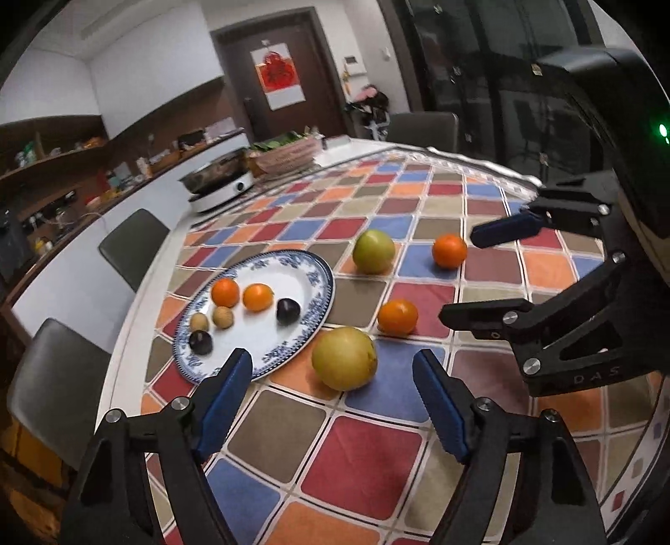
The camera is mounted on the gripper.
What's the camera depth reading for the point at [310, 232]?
0.420 metres.

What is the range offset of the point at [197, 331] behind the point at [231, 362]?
0.158 metres.

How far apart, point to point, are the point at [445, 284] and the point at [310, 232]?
0.246 metres.

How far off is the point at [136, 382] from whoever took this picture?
0.255 metres.

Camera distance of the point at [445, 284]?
0.249 metres.

